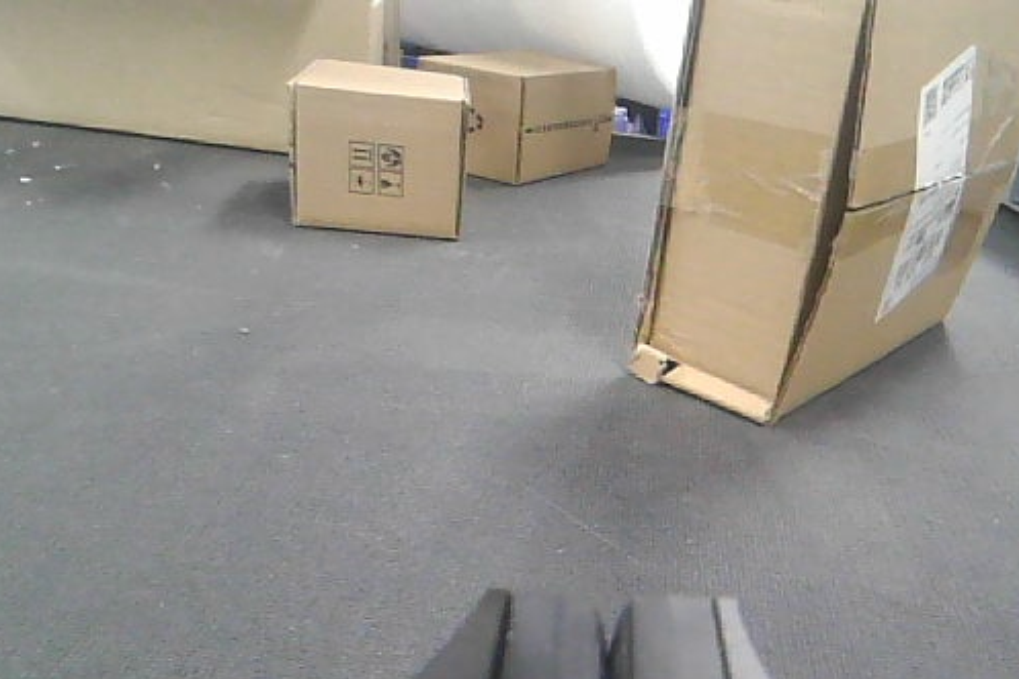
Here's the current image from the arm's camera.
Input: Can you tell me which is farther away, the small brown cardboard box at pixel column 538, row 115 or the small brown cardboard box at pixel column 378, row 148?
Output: Farther: the small brown cardboard box at pixel column 538, row 115
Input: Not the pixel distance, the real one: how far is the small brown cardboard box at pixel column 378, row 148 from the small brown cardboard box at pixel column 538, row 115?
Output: Estimated: 25.3 cm.
